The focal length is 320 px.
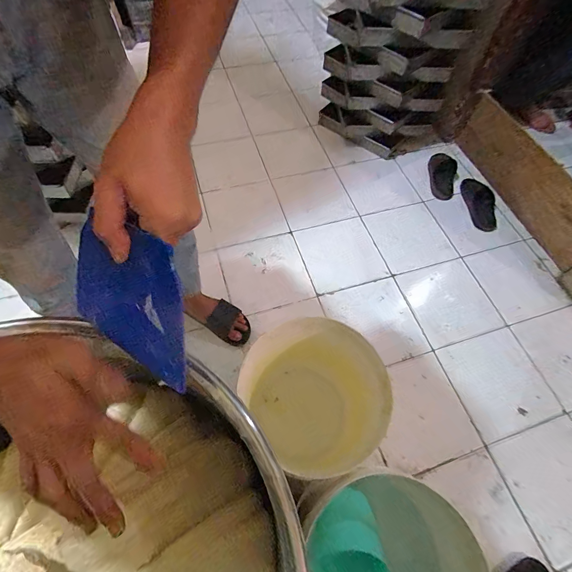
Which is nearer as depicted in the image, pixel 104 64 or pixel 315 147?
pixel 104 64

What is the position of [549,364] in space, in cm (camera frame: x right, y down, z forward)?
(81.8, 24.5, 100.4)

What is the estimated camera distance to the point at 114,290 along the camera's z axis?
0.302m

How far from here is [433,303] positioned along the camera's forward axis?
1.188 m

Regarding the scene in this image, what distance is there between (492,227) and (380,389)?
3.313 feet

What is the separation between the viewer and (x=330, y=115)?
160.9 cm

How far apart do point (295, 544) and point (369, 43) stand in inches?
60.09

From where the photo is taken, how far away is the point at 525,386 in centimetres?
99.3

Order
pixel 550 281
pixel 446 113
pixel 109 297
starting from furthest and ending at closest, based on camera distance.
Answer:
pixel 446 113 > pixel 550 281 > pixel 109 297

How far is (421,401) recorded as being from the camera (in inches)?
38.37

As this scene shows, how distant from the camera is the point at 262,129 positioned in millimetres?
1860

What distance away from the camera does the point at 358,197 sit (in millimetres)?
1427

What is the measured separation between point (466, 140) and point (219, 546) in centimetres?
176.5

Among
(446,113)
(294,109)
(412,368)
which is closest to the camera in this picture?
(412,368)

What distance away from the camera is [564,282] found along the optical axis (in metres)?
1.131

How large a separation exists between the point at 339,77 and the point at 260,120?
577mm

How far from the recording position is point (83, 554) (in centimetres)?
34.5

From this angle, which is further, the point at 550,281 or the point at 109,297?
the point at 550,281

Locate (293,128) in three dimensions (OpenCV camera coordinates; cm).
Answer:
(3.9, -85.4, 176.1)

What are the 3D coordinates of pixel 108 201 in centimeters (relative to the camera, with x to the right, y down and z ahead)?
(-14.2, -6.8, 25.9)

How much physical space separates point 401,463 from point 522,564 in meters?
0.330

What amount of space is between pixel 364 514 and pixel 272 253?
0.848m

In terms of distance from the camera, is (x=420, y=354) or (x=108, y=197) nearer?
(x=108, y=197)
